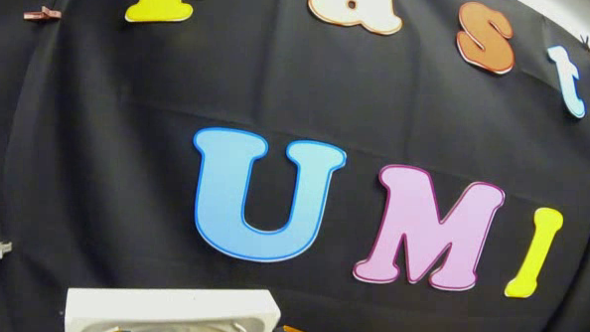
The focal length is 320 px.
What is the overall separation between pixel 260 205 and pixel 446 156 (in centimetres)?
44.3

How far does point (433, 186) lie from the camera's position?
0.674 meters

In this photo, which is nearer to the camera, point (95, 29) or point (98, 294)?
point (98, 294)

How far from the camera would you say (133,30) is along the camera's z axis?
0.678 metres

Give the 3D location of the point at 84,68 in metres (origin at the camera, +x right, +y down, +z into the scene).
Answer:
(-0.500, -0.296, 0.632)

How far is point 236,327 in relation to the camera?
31.0 cm

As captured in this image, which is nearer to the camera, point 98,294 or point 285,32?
point 98,294

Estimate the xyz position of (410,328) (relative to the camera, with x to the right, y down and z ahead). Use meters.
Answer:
(0.321, 0.430, 0.659)

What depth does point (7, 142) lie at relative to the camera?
1.827 ft

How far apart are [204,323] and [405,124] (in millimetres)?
595

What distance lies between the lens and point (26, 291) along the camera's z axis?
1.819 ft

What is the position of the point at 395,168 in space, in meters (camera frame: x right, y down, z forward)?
(0.224, 0.003, 0.676)

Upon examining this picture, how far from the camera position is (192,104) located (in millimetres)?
675

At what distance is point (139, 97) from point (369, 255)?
0.672m

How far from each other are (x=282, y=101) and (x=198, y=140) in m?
0.209

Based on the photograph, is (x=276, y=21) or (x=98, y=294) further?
(x=276, y=21)

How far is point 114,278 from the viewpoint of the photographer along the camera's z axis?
61.8 cm

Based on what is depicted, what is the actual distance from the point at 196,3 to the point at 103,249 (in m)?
0.738

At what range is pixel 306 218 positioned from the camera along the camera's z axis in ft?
2.213

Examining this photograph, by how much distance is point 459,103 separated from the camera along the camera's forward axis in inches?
26.48

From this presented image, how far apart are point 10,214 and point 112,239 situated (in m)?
0.311
